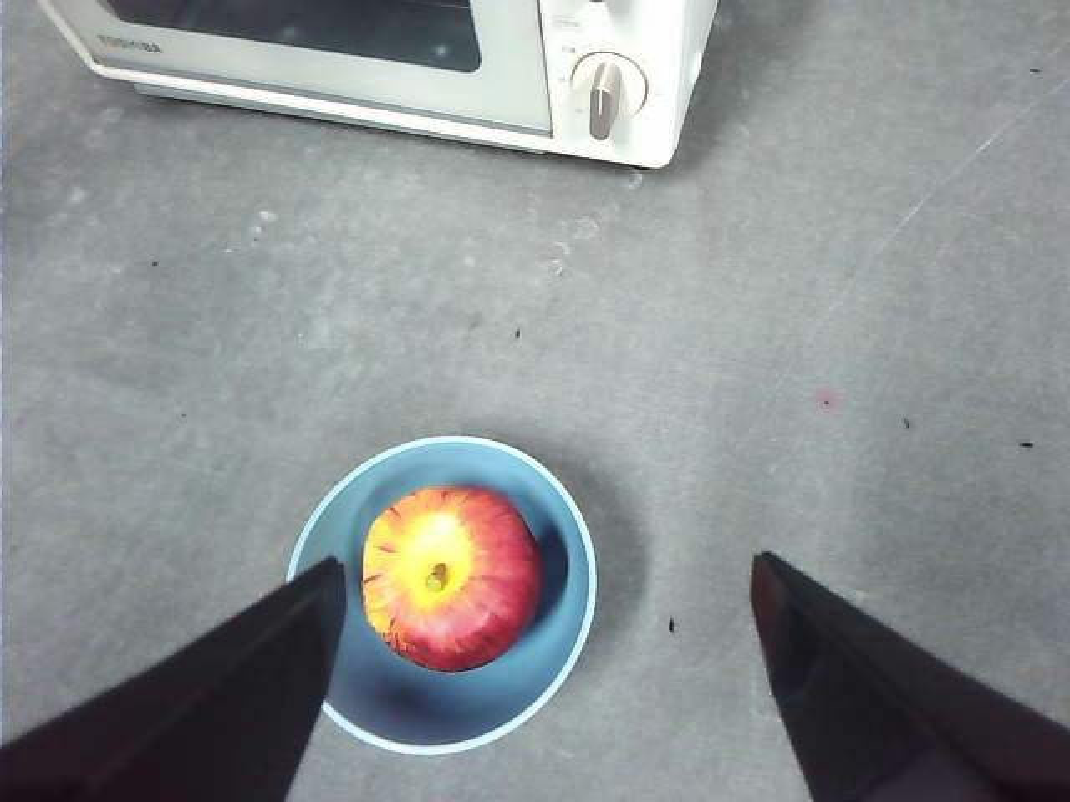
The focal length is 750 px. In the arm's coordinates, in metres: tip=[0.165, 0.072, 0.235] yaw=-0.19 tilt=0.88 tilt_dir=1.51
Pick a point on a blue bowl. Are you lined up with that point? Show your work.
Blue bowl: pixel (560, 635)
Going straight down, the gripper lands at: (619, 720)
Gap right in the image ≈ -0.022 m
Gap up in the image ≈ 0.027 m
Image right, in the arm's axes = (cos(yaw), sin(yaw)) = (cos(-0.19), sin(-0.19)) = (0.982, -0.189)
Image up, in the arm's axes = (-sin(yaw), cos(yaw)) = (0.189, 0.982)
Move = gap right · image right + gap up · image up = -0.022 · (0.982, -0.189) + 0.027 · (0.189, 0.982) = (-0.017, 0.031) m
Target = tip + move = (0.165, 0.072) + (-0.017, 0.031) = (0.148, 0.103) m
Distance to move = √((-0.017)² + 0.031²) = 0.035 m
Lined up (within 0.02 m)? 0.035 ≥ 0.02, so no
